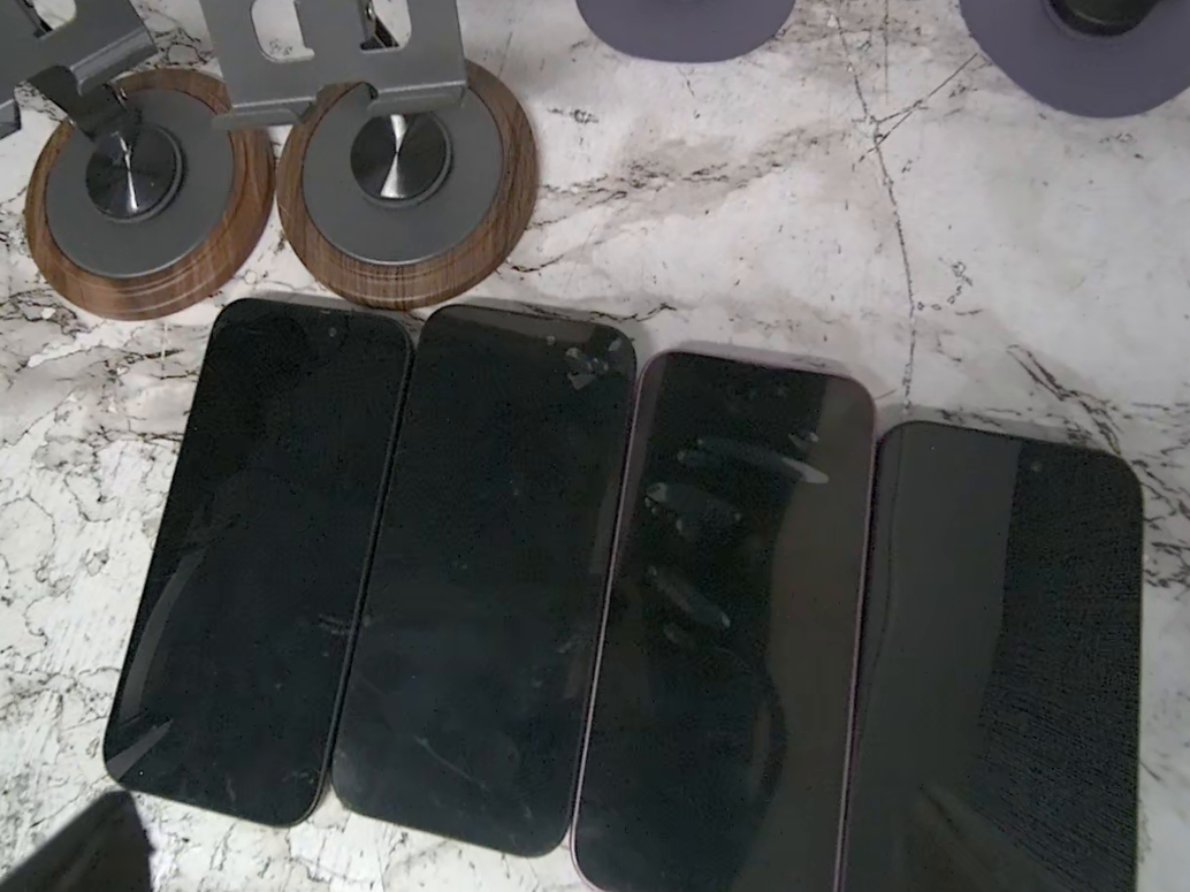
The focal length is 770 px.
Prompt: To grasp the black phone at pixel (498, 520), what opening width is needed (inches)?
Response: 2.8

